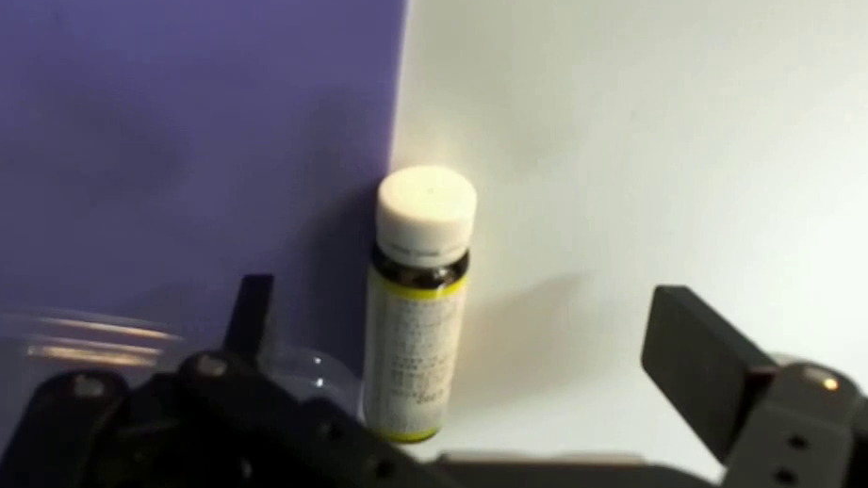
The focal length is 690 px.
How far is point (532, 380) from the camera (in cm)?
22.1
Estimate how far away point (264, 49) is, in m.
0.15
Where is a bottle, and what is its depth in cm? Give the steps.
Location: (425, 196)
Edge pixels: (368, 298), (462, 309)
Span in the image = sqrt((462 - 368)**2 + (309 - 298)**2) = 95 px
True span ~ 2.3 cm
Depth = focal length * true span / span in the image = 690 * 2.3 / 95 = 16.7 cm
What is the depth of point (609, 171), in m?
0.17
